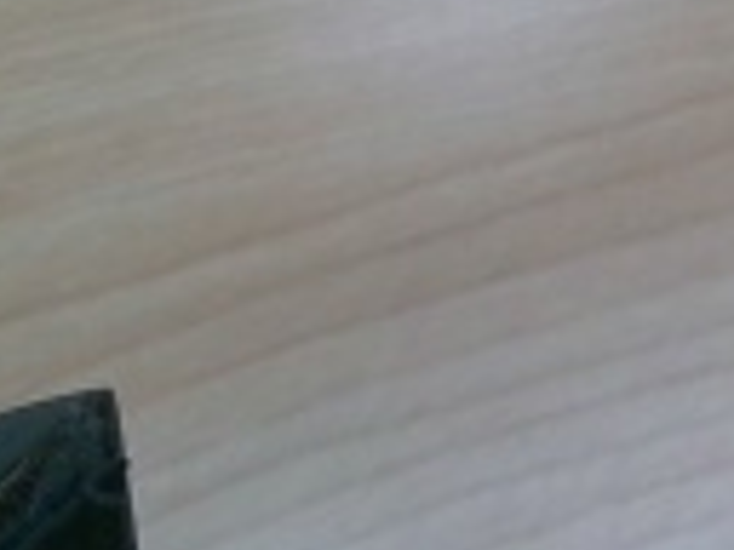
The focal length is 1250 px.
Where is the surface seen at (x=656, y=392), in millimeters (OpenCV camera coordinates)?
(32, 13, 132)

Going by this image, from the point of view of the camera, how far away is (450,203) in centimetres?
14.9

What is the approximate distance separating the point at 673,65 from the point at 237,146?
55 mm

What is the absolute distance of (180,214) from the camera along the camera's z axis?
0.151 m

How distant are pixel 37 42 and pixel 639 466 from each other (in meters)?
0.093

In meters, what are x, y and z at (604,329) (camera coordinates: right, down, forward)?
(0.027, 0.006, 0.137)

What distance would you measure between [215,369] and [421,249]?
0.027 meters

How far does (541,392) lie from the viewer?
0.438 feet

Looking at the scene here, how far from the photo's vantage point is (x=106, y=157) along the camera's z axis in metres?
0.157

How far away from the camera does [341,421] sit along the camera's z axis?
5.28 inches

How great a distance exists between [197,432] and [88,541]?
5.2 cm

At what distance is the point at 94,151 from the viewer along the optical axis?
6.22 inches

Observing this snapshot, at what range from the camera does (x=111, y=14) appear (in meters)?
0.170

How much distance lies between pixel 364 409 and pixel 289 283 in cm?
1.8

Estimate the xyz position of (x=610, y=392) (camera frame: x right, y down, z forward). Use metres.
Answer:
(0.027, 0.013, 0.133)

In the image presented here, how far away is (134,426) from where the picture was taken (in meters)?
0.136

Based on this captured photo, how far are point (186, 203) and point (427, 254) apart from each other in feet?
0.094

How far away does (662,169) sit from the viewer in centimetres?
14.9
